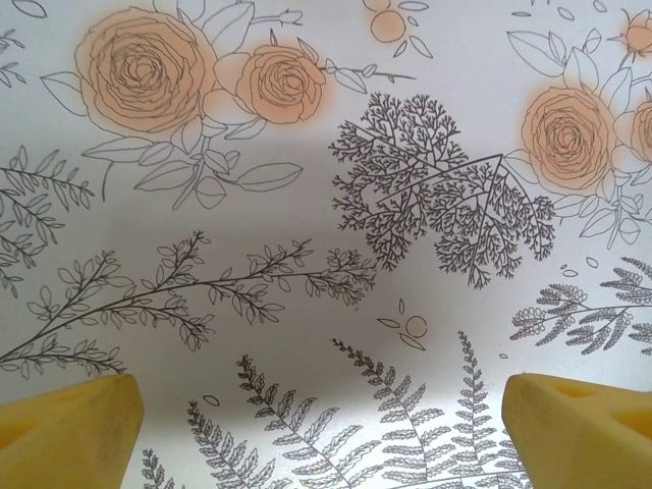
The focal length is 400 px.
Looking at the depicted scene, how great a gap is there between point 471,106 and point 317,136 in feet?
0.185

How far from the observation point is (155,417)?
0.115 metres

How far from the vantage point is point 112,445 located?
0.081 metres

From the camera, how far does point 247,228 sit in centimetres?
12.3

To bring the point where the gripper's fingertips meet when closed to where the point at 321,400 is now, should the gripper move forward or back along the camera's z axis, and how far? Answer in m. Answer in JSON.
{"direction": "forward", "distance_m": 0.030}

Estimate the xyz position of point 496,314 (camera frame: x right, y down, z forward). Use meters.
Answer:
(0.058, 0.024, 0.136)

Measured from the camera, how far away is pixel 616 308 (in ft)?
0.477

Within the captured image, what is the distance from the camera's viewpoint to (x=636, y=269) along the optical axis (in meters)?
0.148

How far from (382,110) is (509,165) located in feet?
0.164

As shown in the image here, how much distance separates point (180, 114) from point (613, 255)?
0.524 ft

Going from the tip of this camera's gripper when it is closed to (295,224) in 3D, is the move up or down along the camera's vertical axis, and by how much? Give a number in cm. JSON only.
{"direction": "up", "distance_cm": 4.1}

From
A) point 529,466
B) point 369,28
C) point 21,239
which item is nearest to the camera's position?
point 529,466

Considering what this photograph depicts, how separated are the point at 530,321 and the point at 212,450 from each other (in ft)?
0.371

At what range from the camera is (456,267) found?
135 millimetres

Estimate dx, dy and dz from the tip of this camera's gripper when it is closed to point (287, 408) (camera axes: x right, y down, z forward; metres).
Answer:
(-0.015, 0.016, 0.028)

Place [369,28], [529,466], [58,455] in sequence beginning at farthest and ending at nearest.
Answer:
[369,28]
[529,466]
[58,455]

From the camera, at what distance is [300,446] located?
12.2 centimetres

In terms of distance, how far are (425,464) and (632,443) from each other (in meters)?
0.082

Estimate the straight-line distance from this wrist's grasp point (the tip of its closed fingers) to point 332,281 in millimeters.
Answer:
40

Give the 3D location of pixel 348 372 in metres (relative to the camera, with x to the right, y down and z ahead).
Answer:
(0.006, 0.040, 0.126)

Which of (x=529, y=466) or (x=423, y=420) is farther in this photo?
(x=423, y=420)

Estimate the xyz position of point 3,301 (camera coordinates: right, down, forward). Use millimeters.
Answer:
(-91, 16, 110)

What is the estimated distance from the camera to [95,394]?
76 mm

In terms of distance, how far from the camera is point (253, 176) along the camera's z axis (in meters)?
0.124

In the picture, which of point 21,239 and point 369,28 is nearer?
point 21,239
